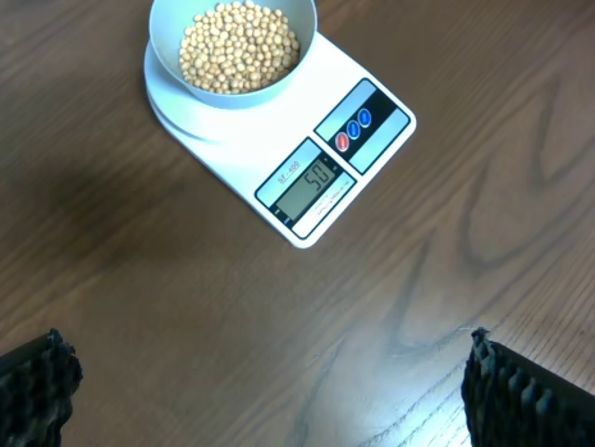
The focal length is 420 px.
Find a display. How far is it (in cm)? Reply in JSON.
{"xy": [316, 178], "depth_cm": 34.0}
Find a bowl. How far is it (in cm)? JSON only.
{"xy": [174, 7], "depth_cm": 31.6}
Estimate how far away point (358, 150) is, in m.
0.35
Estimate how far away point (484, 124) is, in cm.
37.1
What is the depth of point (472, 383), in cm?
9.7
